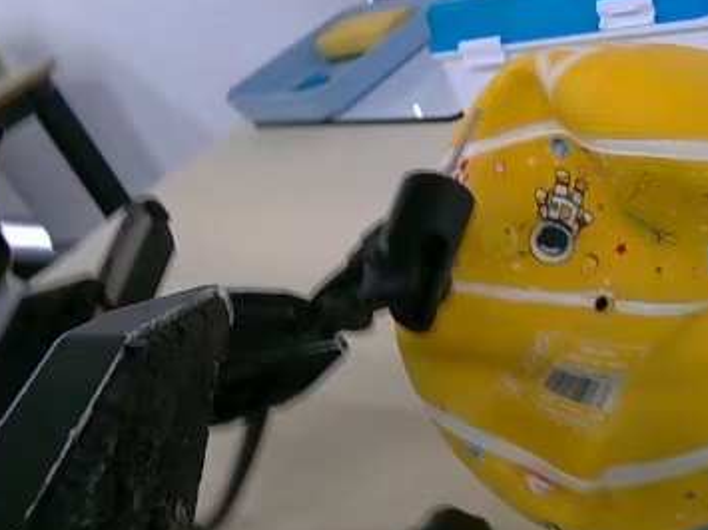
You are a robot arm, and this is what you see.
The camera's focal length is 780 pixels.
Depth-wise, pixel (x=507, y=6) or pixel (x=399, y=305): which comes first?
Pixel (x=399, y=305).
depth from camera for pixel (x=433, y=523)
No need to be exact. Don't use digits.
Twenty-three centimetres.
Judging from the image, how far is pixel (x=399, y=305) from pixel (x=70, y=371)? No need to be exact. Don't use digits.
Ten centimetres.
